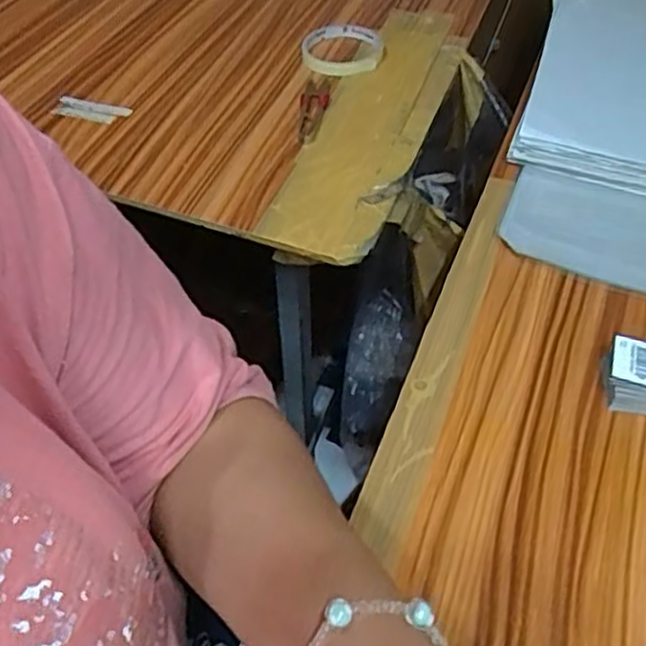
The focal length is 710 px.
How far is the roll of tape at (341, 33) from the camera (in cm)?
74.4
